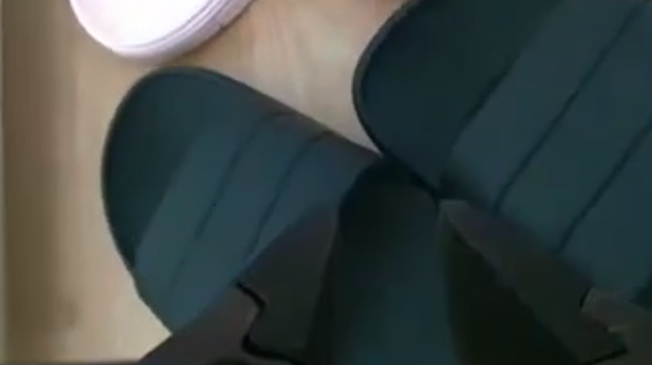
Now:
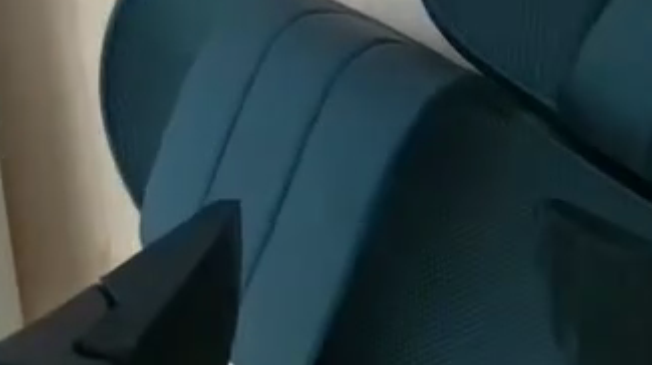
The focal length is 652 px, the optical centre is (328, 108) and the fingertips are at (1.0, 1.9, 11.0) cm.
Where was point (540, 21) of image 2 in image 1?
[431, 127]
